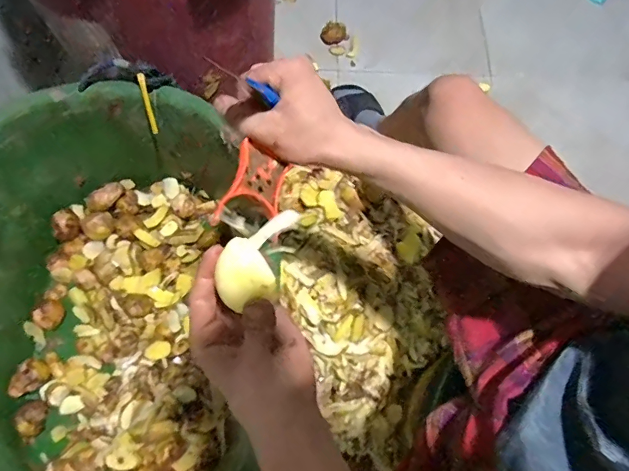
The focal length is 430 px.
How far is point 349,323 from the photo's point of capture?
687mm

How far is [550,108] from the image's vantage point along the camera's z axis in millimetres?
1222

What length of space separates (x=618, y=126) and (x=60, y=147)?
4.587 ft

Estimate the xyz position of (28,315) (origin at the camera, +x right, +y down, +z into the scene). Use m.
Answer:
(-0.533, 0.148, 0.811)

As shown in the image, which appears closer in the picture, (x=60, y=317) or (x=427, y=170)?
(x=427, y=170)

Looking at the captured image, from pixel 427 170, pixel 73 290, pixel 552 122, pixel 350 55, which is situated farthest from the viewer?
pixel 552 122

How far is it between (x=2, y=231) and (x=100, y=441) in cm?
39.8

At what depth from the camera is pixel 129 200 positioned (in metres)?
0.893

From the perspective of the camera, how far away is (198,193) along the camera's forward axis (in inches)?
35.93

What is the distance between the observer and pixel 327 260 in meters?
0.694

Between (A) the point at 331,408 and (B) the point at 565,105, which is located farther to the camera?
(B) the point at 565,105

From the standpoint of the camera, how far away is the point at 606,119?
1.224m

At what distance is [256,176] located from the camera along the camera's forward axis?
366mm

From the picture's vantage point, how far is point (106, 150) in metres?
0.805

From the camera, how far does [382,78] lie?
43.40 inches

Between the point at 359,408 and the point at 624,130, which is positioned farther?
the point at 624,130

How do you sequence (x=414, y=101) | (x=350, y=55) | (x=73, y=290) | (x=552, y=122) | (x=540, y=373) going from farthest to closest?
(x=552, y=122) > (x=350, y=55) > (x=73, y=290) > (x=414, y=101) > (x=540, y=373)

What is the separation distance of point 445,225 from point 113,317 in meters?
0.695

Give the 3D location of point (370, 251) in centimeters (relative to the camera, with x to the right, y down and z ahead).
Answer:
(10.0, 2.9, 76.4)

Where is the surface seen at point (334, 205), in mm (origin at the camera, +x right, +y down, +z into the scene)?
(35, -52, 752)

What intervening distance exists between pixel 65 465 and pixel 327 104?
77.7cm

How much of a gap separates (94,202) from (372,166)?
697mm

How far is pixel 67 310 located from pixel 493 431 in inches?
32.26
